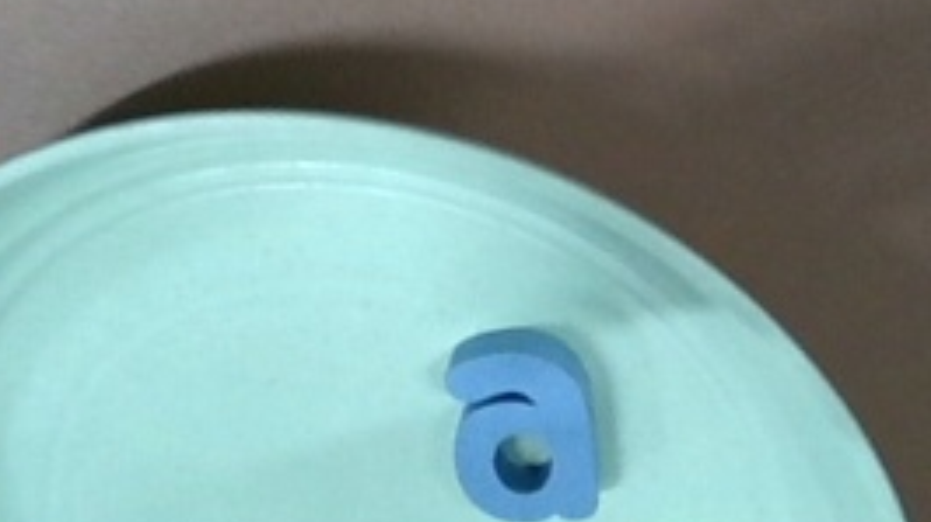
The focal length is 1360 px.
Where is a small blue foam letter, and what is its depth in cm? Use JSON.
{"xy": [523, 387], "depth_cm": 22.2}
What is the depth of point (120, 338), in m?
0.238
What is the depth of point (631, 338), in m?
0.224
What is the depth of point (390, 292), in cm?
22.8
